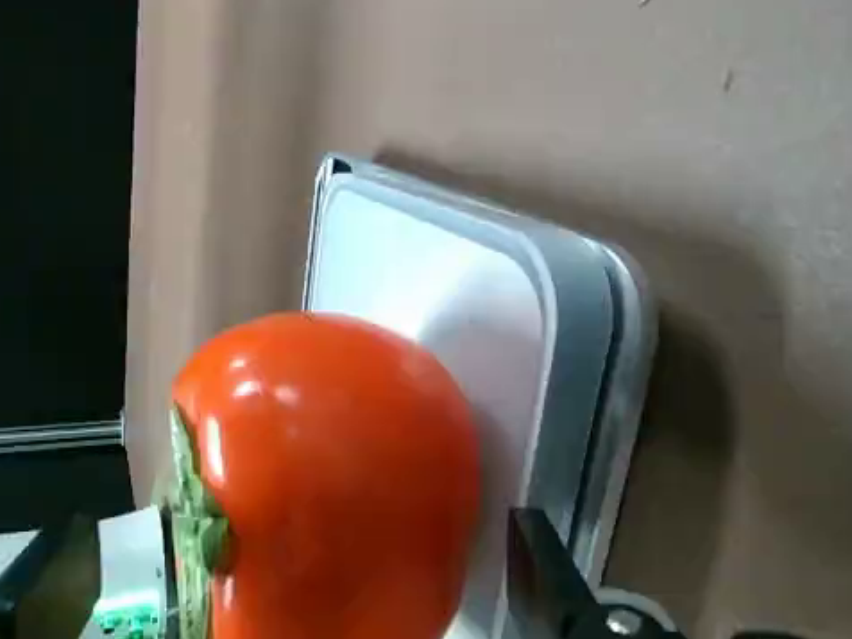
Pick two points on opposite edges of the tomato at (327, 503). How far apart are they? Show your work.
True span ≈ 5.6 cm
Edge pixels: (221, 518), (478, 483)
Apparent span = √((478 − 221)² + (518 − 483)²) = 259 px
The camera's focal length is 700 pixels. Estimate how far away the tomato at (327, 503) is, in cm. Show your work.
Distance = focal length × true span ÷ apparent span = 700 × 5.6 ÷ 259 = 15.1 cm
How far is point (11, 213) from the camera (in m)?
1.275
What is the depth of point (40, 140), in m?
1.253
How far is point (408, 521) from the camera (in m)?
0.141
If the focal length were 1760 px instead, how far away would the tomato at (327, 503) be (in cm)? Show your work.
Distance = focal length × true span ÷ apparent span = 1760 × 5.6 ÷ 259 = 38.1 cm
